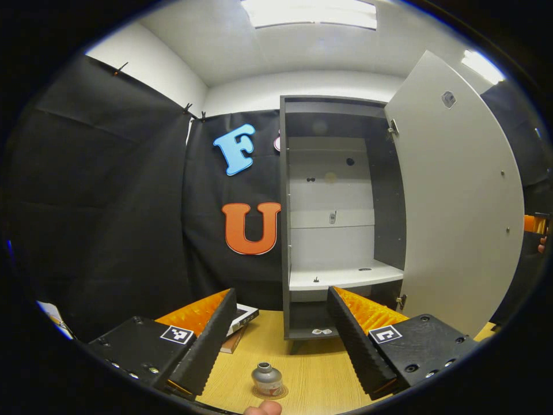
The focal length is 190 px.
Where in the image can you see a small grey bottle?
(268, 380)

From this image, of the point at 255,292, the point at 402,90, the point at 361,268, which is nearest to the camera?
the point at 402,90

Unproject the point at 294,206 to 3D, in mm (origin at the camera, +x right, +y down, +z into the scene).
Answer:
(67, -6, 679)

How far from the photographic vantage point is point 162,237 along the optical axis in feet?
2.523

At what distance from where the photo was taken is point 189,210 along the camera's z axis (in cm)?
91.4

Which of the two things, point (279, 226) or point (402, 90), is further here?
point (279, 226)

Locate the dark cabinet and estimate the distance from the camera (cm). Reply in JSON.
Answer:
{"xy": [285, 231], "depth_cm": 43.4}

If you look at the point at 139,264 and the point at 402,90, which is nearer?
the point at 402,90

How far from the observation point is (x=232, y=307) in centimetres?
13.0

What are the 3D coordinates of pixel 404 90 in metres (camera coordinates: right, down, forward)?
(0.335, -0.361, 0.305)

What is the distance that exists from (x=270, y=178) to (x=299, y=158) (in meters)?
0.263

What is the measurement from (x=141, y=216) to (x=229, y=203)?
17.82 inches

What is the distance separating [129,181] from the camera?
0.643 metres

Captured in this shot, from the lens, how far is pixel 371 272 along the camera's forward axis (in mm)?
459

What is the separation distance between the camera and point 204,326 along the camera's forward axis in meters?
0.083

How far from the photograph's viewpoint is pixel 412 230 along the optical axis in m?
0.379

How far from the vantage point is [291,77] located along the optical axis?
1519 millimetres

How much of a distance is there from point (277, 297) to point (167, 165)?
966 mm

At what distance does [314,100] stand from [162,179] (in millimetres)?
814

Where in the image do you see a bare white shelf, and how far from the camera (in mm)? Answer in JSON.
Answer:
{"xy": [343, 278], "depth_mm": 438}
